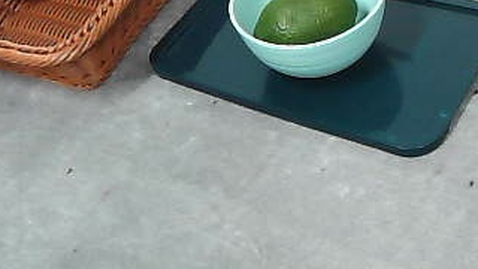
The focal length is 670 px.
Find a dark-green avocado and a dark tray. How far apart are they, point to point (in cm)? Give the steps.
Dark-green avocado: at (308, 11), depth ≈ 50.1 cm
Dark tray: at (435, 72), depth ≈ 51.2 cm
Offset across the image ≈ 10.6 cm
Depth offset = 51.2 - 50.1 = 1.1 cm
Straight-line distance = sqrt(offset across the image^2 + depth offset^2) = sqrt(10.6^2 + 1.1^2) = 10.7 cm
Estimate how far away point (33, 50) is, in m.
0.511
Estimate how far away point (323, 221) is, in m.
0.450
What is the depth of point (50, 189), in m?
0.508
